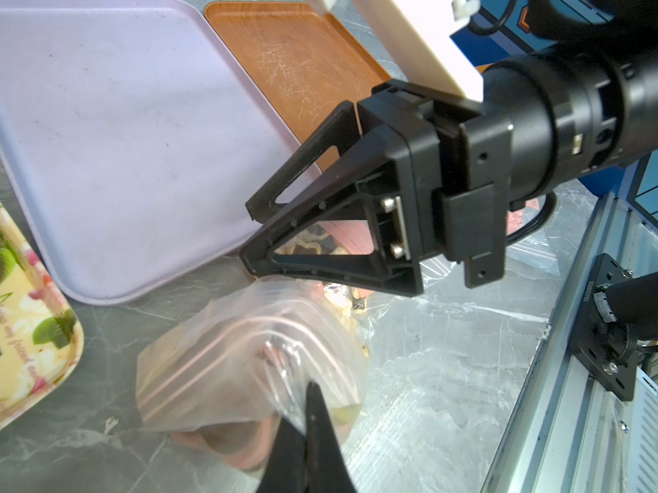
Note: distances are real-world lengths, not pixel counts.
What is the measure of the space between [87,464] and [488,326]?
1.065 feet

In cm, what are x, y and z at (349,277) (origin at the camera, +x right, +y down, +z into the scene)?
(0.9, 1.3, 13.2)

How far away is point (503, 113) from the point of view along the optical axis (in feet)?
0.33

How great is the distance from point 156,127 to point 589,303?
0.51 metres

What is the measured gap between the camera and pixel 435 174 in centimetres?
10.6

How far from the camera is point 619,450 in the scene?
11.18 inches

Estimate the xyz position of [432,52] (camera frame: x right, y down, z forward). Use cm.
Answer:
(4.1, -7.2, 11.2)

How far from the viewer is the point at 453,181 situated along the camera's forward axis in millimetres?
110

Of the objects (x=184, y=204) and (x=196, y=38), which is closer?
(x=184, y=204)

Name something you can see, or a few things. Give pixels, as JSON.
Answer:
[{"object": "ziploc bag", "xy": [244, 354]}]

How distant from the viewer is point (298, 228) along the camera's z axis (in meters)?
0.12

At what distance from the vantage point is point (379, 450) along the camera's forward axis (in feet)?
0.65

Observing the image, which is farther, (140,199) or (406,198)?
(140,199)

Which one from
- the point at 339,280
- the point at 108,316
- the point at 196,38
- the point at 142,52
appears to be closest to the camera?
the point at 339,280

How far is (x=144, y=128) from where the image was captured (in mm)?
232

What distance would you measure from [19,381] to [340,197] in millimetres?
193

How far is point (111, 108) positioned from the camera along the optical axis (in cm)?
22.7

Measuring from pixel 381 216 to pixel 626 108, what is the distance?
10.1 cm
